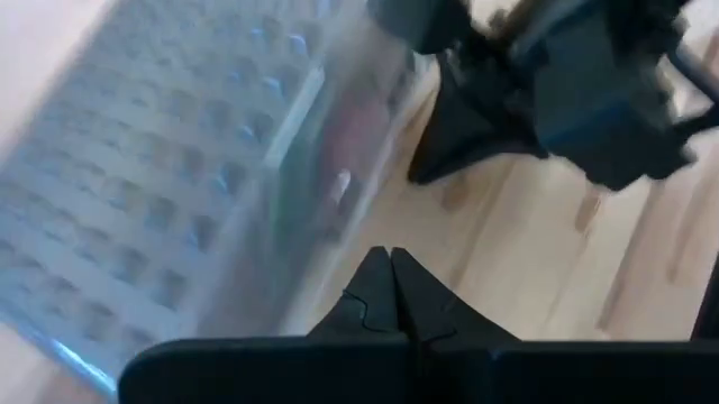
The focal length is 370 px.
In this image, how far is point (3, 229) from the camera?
0.180 metres

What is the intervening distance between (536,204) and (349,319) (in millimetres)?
263

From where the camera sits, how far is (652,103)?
130 mm

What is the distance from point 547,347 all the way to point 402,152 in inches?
8.95

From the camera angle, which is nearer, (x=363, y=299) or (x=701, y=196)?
(x=363, y=299)

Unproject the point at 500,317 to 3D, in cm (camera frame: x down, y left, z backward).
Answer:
(8.1, -10.1, -26.3)

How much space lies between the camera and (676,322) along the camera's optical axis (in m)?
0.313

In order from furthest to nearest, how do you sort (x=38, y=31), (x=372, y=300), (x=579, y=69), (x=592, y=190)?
(x=592, y=190)
(x=38, y=31)
(x=579, y=69)
(x=372, y=300)

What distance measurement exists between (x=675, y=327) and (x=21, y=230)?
0.472 meters

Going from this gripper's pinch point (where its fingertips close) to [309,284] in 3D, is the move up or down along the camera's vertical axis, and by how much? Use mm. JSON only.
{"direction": "down", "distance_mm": 30}

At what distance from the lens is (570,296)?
0.284 meters

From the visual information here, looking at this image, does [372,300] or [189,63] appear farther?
[189,63]

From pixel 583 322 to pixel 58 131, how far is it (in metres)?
0.374

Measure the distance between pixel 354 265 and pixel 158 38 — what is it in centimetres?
18.1

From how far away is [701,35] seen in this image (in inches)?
14.67

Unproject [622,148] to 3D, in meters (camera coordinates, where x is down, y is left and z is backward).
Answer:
(-0.022, -0.101, -0.140)

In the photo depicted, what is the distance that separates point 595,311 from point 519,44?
23.3cm

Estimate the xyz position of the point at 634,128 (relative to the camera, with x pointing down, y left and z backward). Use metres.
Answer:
(-0.028, -0.100, -0.132)

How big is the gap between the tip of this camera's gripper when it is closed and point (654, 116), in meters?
0.111

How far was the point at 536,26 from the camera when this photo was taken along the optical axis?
160 millimetres

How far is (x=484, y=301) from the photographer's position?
0.261 metres

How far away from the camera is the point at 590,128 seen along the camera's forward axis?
0.134m

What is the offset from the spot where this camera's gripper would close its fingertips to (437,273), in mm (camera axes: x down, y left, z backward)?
(28, -42, -144)

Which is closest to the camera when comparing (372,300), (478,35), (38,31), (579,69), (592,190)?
(372,300)

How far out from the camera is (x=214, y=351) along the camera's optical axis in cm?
3.4

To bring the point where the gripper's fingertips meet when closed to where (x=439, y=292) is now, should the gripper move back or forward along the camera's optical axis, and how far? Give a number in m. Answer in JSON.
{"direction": "back", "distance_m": 0.034}

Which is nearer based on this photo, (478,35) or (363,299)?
(363,299)
